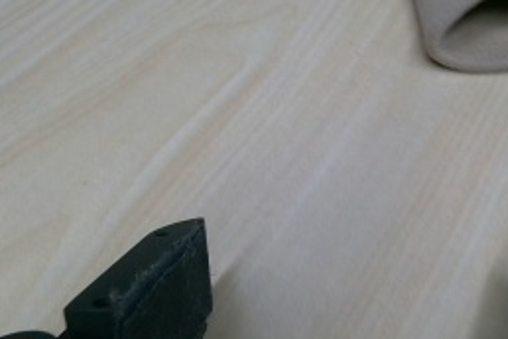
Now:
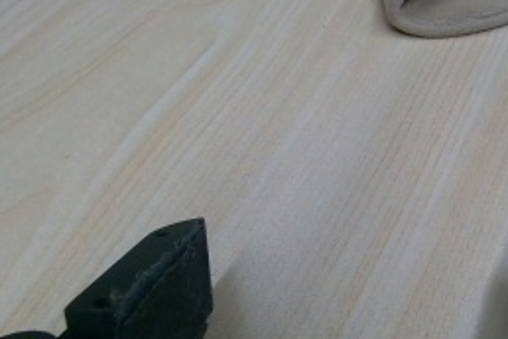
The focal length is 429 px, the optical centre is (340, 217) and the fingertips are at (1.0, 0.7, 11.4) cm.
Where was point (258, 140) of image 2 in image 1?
[284, 175]
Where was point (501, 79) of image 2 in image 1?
out of view
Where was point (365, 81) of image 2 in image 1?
[399, 117]
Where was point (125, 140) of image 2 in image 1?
[146, 168]
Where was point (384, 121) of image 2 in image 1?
[418, 161]
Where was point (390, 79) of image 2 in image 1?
[426, 116]
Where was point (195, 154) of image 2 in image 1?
[218, 187]
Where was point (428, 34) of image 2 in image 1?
[468, 69]
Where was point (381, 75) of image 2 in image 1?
[416, 111]
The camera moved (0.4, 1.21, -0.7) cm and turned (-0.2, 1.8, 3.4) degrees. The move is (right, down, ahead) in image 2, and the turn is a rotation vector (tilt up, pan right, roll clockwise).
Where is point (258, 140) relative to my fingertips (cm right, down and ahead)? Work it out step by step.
In image 1: (284, 175)
Lens distortion: small
With the camera's turn undone = (284, 175) rotated by (0.2, -1.8, -3.4) degrees = (268, 177)
Shift in y = 177 - 140 = 37 px
Pixels from centre = 177 - 217 = -40 px
Depth = (focal length × move down - pixels from centre × move ahead) / shift = (429 × 1.21 - (-40) × (-0.7)) / 37 = (519.09 - 28) / 37 = 491.09 / 37 = 13.3 cm
Right of the camera = (x - centre x) × depth / focal length = (258 - 340) × 13.3 / 429 = -2.5 cm
Down from the camera = (y - centre y) × depth / focal length = (140 - 217) × 13.3 / 429 = -2.4 cm
Offset = (right, down, depth) - fingertips = (-2.5, -2.4, 13.3) - (1.0, 0.7, 11.4) = (-3.5, -3.1, 1.9) cm
If I closed now, would that point be between the fingertips? no
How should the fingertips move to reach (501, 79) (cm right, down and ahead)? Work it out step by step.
In image 1: out of view, so can't triangulate
Estimated depth ≈ 13.9 cm
Right of the camera = (x - centre x) × depth / focal length = (501 - 340) × 13.9 / 429 = 5.2 cm
Down from the camera = (y - centre y) × depth / focal length = (79 - 217) × 13.9 / 429 = -4.5 cm
Offset = (right, down, depth) - fingertips = (5.2, -4.5, 13.9) - (1.0, 0.7, 11.4) = (4.2, -5.2, 2.5) cm
If I closed now, would that point be between the fingertips? no
